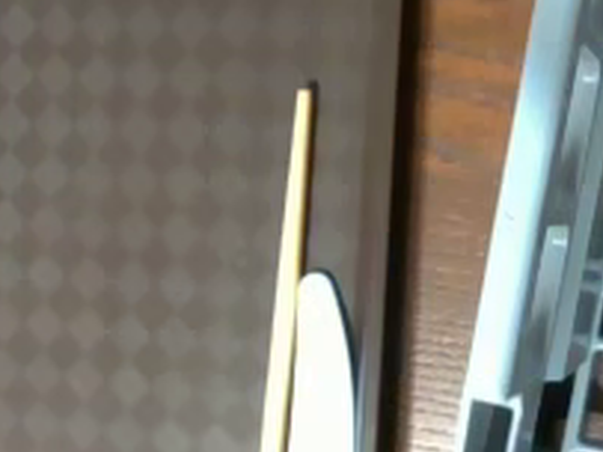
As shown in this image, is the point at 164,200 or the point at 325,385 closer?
the point at 325,385

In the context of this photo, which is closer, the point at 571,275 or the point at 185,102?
the point at 571,275

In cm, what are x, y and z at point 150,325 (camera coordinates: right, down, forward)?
(-5.0, 3.4, 34.5)

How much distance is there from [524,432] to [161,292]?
6.20 inches

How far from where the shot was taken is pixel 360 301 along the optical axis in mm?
311

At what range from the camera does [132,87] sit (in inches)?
13.68

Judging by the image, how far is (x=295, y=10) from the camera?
32.1 cm

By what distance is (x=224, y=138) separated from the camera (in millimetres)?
332

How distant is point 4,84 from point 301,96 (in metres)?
0.116

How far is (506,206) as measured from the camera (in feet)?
0.642

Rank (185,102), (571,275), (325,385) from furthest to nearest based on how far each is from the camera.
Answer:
(185,102)
(325,385)
(571,275)

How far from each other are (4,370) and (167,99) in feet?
0.382

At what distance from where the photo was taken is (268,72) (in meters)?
0.325

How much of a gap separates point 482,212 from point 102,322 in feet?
0.463

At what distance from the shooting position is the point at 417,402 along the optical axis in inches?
12.10

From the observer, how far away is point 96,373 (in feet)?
1.161

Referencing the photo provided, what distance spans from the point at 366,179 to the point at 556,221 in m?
0.107

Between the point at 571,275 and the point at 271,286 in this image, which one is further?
the point at 271,286

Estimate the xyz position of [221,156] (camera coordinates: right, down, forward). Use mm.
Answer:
(-25, -23, 333)

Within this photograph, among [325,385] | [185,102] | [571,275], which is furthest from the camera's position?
[185,102]

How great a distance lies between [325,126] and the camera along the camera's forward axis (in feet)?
1.039

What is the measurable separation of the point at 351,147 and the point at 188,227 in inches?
2.55

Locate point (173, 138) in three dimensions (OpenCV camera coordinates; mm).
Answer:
(-41, -30, 341)
